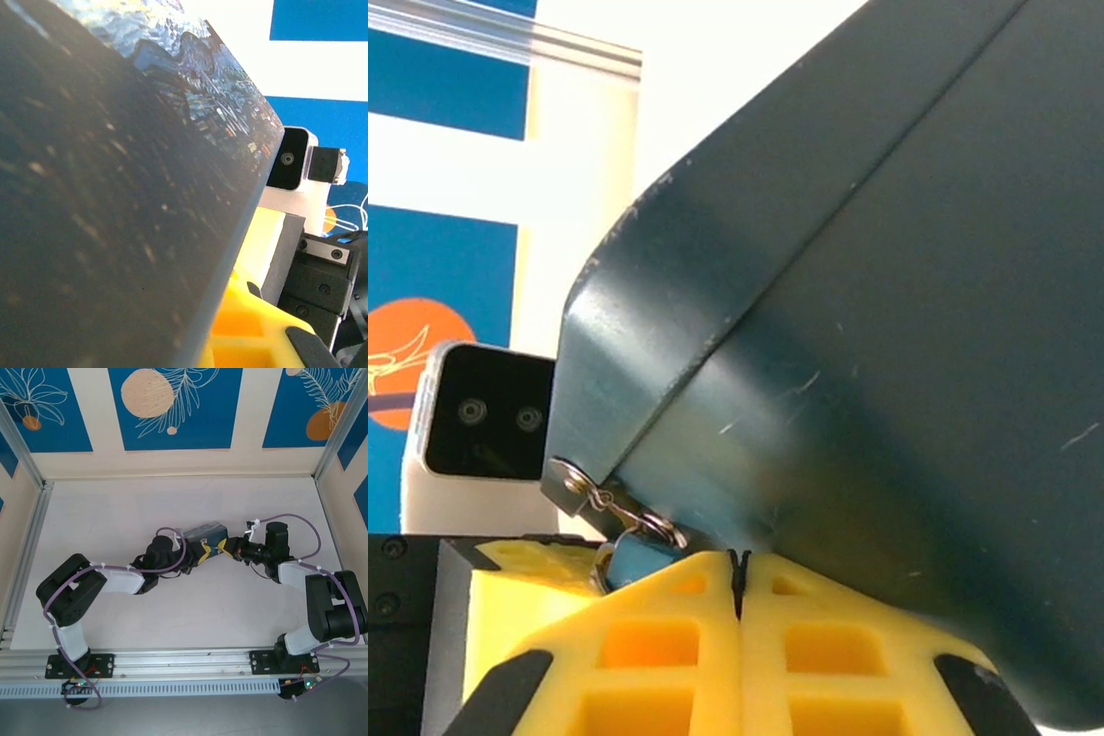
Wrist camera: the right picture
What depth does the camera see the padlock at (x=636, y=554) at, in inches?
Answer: That's 5.0 in.
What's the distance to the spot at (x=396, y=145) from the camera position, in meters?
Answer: Maybe 0.715 m.
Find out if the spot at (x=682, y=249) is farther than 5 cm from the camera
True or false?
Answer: True.
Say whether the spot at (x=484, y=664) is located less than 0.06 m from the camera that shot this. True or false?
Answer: False.
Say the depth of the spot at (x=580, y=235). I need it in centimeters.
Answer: The depth is 79.8 cm.
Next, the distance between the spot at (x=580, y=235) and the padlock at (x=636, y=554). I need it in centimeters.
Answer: About 72.9 cm apart.
